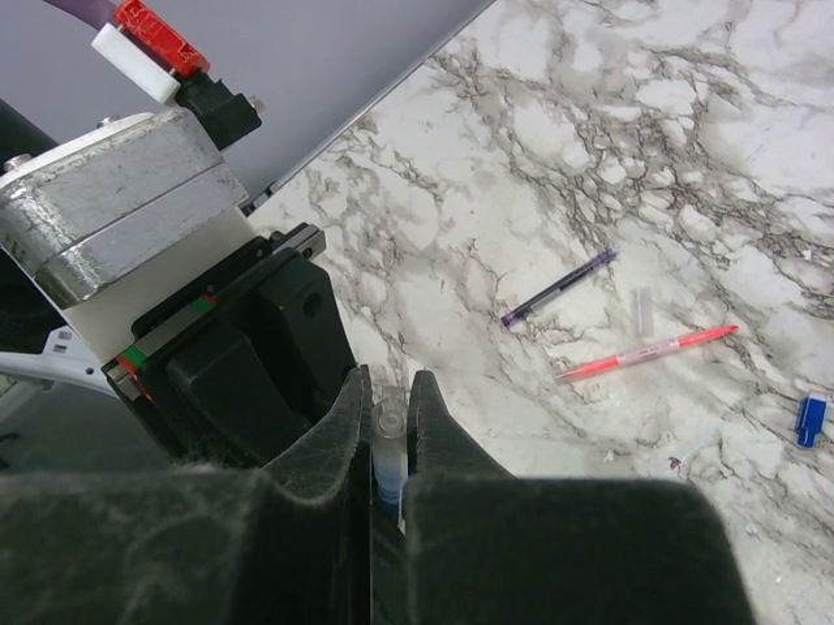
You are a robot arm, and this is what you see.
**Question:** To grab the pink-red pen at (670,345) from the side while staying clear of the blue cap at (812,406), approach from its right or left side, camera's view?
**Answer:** left

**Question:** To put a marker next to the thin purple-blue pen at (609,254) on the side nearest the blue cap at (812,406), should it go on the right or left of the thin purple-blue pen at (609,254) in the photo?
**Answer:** right

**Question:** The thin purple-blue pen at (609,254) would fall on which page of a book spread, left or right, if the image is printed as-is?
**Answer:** right

